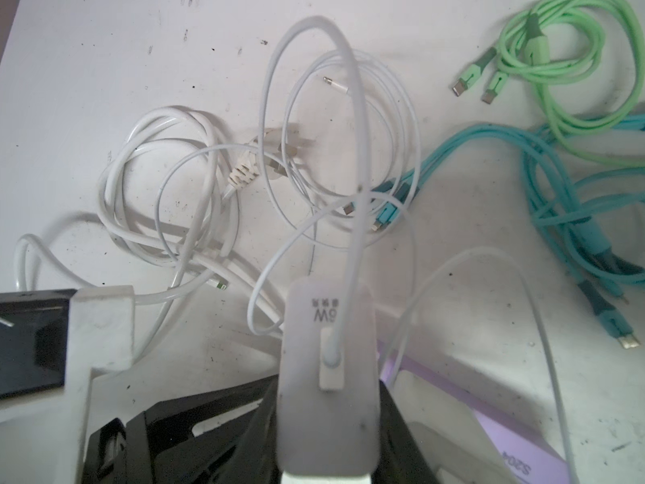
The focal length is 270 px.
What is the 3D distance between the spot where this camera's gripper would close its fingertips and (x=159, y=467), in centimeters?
8.2

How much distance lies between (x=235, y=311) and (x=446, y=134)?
0.674ft

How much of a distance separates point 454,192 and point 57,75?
412 mm

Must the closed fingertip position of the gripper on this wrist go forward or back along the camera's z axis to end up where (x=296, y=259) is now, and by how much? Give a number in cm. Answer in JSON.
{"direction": "forward", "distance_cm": 11.7}

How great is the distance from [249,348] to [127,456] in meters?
0.092

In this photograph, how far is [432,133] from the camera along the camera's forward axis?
0.659 feet

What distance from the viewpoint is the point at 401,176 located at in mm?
202

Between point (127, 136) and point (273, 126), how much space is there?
14.7cm

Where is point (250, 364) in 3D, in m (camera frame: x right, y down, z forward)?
(-0.055, 0.088, 0.211)

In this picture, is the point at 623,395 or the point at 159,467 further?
the point at 623,395

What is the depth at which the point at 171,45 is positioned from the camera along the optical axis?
26.3 cm

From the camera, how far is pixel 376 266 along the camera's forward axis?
19.9cm

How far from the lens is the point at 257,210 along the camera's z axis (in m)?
0.224

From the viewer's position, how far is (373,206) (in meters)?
0.203

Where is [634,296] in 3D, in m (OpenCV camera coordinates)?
(0.193, 0.031, 0.164)

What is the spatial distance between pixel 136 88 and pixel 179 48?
0.056 metres

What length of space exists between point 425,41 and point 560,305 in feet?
0.664

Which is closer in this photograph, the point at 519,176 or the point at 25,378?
the point at 25,378

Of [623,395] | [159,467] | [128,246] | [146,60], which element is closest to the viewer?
[159,467]

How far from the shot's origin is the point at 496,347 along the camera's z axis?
0.177 m

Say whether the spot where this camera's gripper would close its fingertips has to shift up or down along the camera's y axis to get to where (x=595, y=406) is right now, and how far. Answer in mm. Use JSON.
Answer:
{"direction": "down", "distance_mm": 44}

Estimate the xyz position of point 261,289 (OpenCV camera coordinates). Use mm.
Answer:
(-48, 35, 215)

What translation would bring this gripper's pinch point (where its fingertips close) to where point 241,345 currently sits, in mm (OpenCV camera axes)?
(-63, 26, 119)

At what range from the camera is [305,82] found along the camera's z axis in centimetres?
22.8

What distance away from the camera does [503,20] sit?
0.199 m

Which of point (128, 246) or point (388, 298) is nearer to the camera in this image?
point (388, 298)

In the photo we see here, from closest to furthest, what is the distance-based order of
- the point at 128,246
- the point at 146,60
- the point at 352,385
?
the point at 352,385
the point at 128,246
the point at 146,60
